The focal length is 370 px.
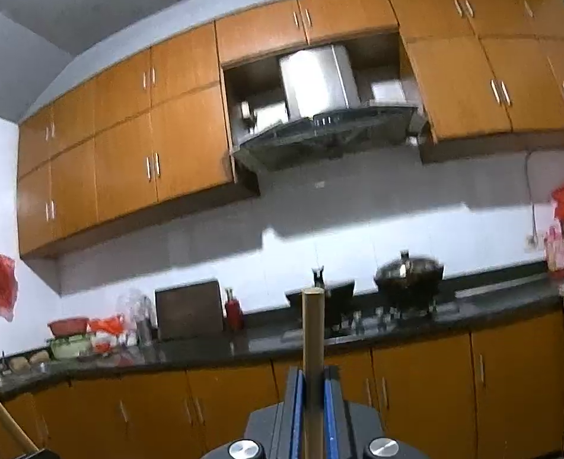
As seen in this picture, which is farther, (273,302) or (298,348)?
(273,302)

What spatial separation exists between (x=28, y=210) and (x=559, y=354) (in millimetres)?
3005

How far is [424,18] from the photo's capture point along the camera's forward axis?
152.9cm

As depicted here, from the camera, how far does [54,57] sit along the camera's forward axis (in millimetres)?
1915

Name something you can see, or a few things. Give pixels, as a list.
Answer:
- thinner wooden stick (313,351)

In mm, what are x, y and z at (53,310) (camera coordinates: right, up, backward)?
(-1667, -512, -2222)

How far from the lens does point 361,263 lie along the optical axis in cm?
184.3

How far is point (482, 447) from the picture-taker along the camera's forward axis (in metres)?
1.100

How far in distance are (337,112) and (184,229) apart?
1125 mm

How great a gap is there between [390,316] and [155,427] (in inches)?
45.89

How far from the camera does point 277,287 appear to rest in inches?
76.11

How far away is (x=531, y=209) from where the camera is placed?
65.06 inches

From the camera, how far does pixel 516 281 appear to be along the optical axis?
1.611m

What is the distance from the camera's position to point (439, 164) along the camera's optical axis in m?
1.805

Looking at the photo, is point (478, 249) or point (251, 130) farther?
point (251, 130)

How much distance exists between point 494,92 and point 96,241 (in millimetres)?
2420

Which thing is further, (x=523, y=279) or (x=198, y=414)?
(x=523, y=279)

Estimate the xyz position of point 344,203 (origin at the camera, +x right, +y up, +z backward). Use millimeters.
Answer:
(326, 140, -1901)
